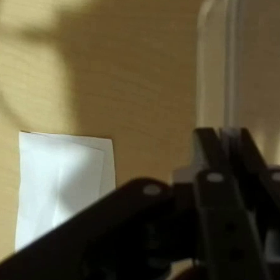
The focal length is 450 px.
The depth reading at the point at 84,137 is 17 inches.
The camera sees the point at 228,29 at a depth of 6 inches.
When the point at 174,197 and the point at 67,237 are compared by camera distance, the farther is the point at 174,197.
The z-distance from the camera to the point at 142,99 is 16 inches.
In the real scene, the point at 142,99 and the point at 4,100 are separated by 6 inches, point to point.
